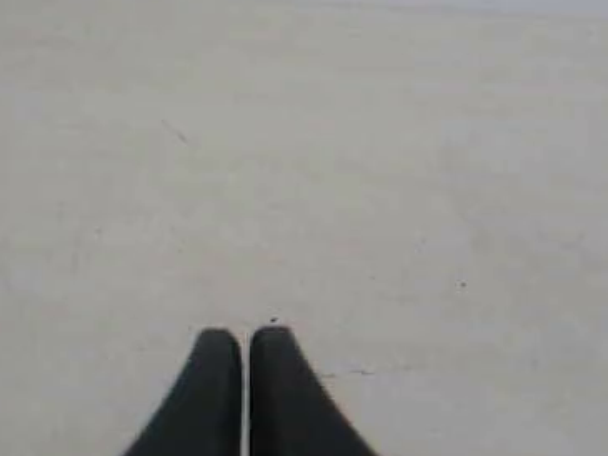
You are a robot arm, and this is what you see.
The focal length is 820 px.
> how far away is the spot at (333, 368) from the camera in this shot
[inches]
approx. 14.2 inches
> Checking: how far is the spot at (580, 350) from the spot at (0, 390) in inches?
approx. 9.9 inches
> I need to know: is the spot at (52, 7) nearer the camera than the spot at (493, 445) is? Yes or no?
no
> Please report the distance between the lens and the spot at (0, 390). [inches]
approx. 13.0 inches
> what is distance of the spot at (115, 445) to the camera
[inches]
approx. 12.5 inches
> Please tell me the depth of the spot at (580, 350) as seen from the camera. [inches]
approx. 15.2 inches
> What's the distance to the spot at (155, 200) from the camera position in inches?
approx. 17.3 inches
